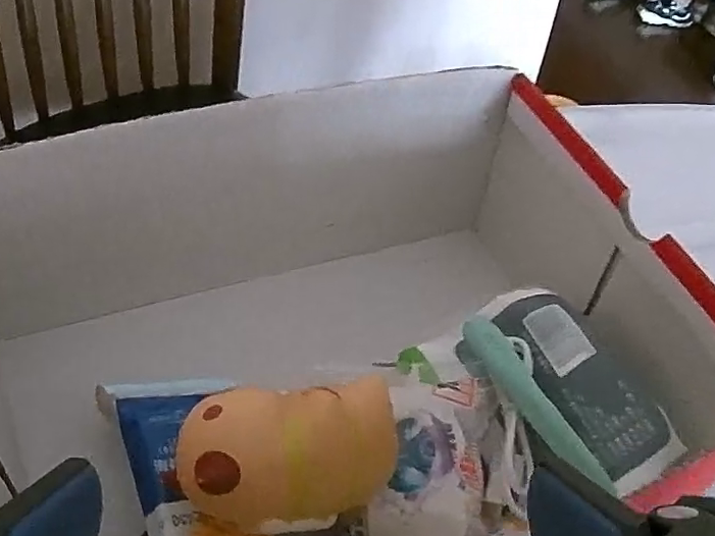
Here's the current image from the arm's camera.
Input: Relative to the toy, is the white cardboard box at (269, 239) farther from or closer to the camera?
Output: Farther
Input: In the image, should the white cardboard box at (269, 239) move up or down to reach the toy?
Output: Down
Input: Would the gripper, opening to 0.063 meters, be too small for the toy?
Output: No
